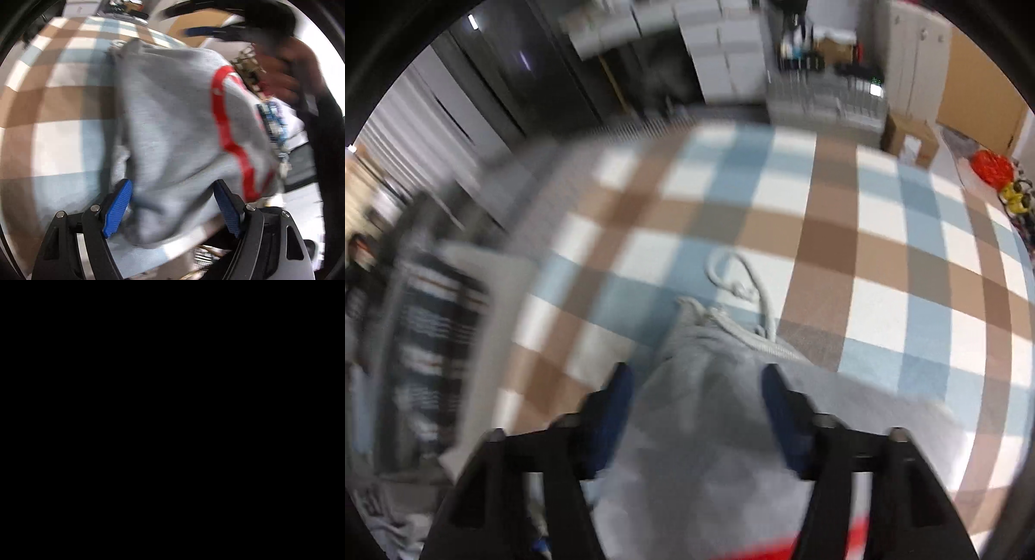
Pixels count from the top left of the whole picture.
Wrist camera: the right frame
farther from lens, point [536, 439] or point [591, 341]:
Point [591, 341].
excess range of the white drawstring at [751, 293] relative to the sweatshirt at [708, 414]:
59 mm.
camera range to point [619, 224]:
319 mm.
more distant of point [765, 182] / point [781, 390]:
Point [765, 182].
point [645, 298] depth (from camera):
260 mm.
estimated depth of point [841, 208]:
268 mm.
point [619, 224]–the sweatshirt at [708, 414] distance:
248 mm.
